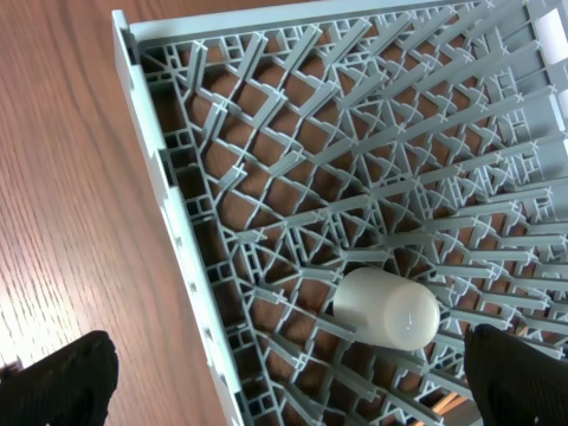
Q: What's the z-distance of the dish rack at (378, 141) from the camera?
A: I'd say 437 millimetres.
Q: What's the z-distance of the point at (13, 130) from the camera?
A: I'd say 349 millimetres.
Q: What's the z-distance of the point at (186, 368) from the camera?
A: I'd say 369 millimetres.
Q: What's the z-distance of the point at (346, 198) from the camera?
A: I'd say 425 millimetres.
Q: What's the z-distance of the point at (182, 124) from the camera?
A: I'd say 382 millimetres.
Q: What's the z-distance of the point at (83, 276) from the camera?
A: I'd say 353 millimetres.
